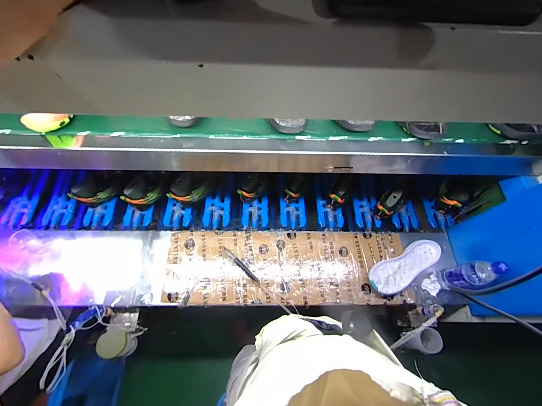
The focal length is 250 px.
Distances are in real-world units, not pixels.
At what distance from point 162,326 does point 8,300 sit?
78.8cm

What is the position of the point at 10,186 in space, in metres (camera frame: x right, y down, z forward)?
(-0.990, -0.062, 0.955)

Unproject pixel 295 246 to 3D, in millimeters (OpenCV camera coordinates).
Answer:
(87, 151, 873)

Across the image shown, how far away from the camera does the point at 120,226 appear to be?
0.984 metres

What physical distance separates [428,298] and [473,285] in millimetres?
143

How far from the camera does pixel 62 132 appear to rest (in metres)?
0.555

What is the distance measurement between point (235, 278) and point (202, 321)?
903mm

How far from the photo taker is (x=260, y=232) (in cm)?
88.1

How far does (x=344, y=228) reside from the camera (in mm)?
1216

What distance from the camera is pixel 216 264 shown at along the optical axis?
0.835m

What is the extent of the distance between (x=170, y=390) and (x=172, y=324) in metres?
0.327

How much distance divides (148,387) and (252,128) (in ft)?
4.894

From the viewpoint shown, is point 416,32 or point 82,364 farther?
point 82,364

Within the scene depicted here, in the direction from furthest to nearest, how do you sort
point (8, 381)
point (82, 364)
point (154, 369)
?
point (154, 369) → point (82, 364) → point (8, 381)

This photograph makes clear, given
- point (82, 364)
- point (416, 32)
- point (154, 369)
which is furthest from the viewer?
point (154, 369)

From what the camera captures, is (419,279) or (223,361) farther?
(223,361)

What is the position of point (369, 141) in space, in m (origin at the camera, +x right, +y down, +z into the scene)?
(0.231, -0.144, 0.588)

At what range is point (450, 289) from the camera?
0.813 m

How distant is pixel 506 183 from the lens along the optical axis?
71.6 cm

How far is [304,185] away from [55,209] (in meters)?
0.935

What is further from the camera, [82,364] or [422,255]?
[82,364]

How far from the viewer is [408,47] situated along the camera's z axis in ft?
0.643

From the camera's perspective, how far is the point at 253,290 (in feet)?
2.627
